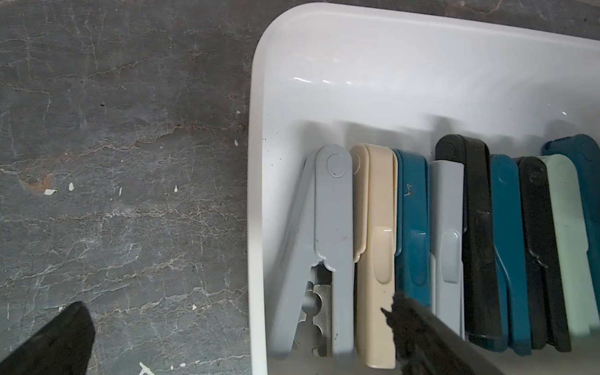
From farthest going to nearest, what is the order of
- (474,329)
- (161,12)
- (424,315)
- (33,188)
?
(474,329) → (161,12) → (33,188) → (424,315)

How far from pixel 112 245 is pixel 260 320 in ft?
0.39

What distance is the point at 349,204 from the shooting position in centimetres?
23.2

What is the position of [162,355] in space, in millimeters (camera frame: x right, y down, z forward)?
(-94, 106, 208)

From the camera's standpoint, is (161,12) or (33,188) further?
(161,12)

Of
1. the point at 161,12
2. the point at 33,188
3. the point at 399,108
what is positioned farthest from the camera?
the point at 399,108

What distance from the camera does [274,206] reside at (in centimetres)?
24.2

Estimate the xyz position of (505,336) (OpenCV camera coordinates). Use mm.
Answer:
(145, 99, 269)

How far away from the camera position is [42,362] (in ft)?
0.22

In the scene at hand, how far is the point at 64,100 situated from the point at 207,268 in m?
0.16

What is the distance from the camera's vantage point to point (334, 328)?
0.725 feet

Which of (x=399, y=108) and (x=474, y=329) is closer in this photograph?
(x=474, y=329)

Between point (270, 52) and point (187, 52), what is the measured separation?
0.300 ft

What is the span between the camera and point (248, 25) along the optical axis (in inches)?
9.90

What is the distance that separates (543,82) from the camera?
315mm

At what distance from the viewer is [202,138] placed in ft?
0.75

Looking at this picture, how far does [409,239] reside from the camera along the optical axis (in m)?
0.24

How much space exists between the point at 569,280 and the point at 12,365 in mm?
357

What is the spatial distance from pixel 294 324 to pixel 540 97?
31.3cm

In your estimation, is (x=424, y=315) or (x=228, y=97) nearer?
(x=424, y=315)

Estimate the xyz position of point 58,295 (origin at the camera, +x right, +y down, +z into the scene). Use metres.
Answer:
(-0.160, 0.068, 0.187)

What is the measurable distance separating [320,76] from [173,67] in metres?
0.12

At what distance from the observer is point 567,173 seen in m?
0.31
